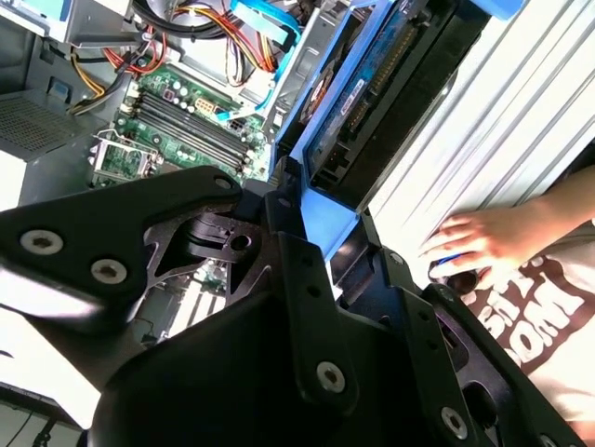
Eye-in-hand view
1. Tell me how far it is between the disk at pixel <367, 88> and pixel <102, 226>.
9.4cm.
2. Pixel <512, 392> vs pixel <95, 185>, which is nearer the lens?
Pixel <512, 392>.
3. The disk at pixel <367, 88> — depth?
12.6cm.
